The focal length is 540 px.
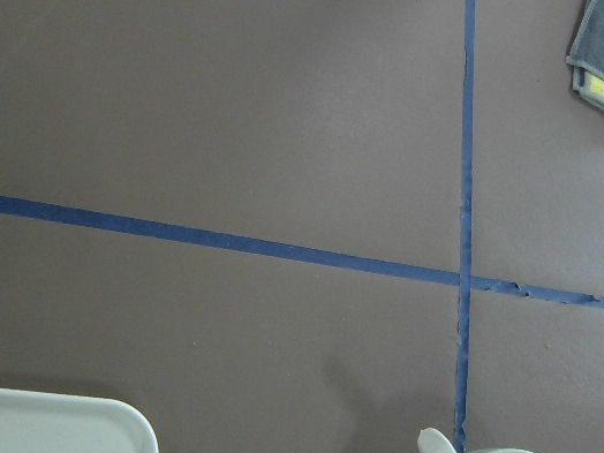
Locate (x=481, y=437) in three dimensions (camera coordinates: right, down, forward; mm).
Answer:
(130, 153, 394)

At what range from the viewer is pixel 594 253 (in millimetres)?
462

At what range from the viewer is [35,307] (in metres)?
0.304

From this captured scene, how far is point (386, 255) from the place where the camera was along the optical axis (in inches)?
15.34

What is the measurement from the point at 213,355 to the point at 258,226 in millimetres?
88

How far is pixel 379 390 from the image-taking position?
14.63 inches

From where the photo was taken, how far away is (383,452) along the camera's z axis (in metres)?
0.365

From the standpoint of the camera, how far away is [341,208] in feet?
1.256

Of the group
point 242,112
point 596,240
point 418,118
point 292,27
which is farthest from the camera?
point 596,240

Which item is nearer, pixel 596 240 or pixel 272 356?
pixel 272 356

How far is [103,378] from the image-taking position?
0.311m

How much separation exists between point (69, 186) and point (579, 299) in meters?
0.399

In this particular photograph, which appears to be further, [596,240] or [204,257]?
[596,240]

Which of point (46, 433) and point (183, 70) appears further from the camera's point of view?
point (183, 70)

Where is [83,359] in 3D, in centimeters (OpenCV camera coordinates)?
(-12.6, 7.6, 30.9)

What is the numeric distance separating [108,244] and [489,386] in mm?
289

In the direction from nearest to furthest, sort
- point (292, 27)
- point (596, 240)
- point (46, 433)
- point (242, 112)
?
point (46, 433)
point (242, 112)
point (292, 27)
point (596, 240)

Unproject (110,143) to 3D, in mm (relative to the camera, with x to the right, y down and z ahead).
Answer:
(-120, -52, 333)

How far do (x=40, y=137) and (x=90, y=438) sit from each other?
177mm

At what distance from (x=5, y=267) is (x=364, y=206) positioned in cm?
23.4

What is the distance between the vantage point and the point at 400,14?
16.89 inches

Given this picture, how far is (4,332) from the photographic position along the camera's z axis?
0.974ft

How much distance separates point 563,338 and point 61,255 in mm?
378
